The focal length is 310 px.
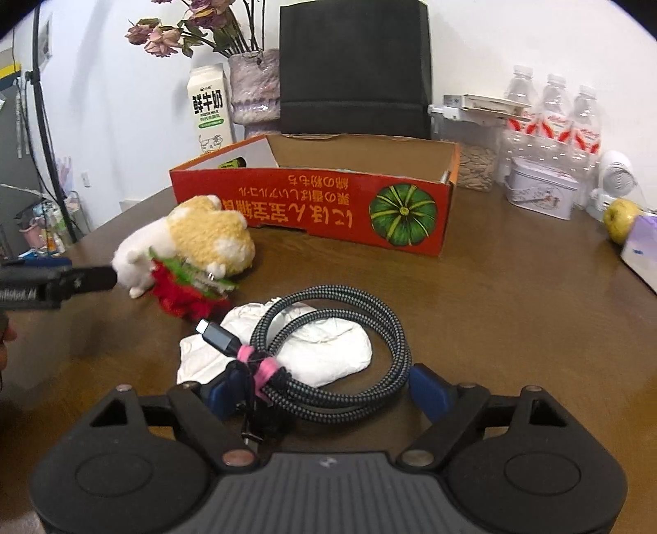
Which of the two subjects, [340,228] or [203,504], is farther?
[340,228]

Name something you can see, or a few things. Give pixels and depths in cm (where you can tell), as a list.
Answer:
- white-and-yellow plush toy (197, 242): 21.8 cm
- tin (542, 193): 33.9 cm
- crumpled white cloth (329, 349): 15.1 cm
- apple (620, 218)
- open red cardboard box (312, 206): 27.7 cm

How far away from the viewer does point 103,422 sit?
0.207ft

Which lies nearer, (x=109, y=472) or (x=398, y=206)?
(x=109, y=472)

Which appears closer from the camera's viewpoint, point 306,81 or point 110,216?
point 306,81

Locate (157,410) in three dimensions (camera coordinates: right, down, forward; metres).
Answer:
(-0.051, 0.034, 0.076)

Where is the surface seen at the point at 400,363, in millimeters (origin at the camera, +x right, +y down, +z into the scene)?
(34, 33, 145)

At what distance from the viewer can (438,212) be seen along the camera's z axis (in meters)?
0.233

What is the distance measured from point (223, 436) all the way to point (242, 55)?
1.913 ft

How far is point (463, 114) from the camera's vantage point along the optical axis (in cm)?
33.9

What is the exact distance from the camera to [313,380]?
144 mm

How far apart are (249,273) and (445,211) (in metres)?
0.172

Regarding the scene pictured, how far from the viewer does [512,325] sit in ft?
0.626

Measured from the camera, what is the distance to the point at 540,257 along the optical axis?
26.1cm

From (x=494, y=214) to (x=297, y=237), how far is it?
0.830ft

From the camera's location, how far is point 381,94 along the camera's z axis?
385 millimetres

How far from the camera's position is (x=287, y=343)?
15.5 cm

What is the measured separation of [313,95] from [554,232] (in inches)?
16.64
